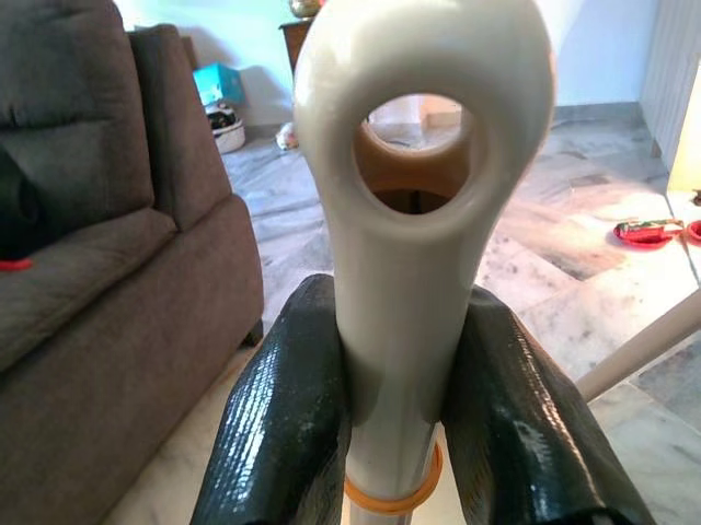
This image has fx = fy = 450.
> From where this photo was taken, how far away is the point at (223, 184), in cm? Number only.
102.9
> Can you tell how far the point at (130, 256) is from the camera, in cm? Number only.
80.7
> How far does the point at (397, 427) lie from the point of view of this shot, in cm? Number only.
8.0
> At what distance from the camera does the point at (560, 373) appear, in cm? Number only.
6.7
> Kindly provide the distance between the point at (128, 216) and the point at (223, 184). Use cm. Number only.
24.3
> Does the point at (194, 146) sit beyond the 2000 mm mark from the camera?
no
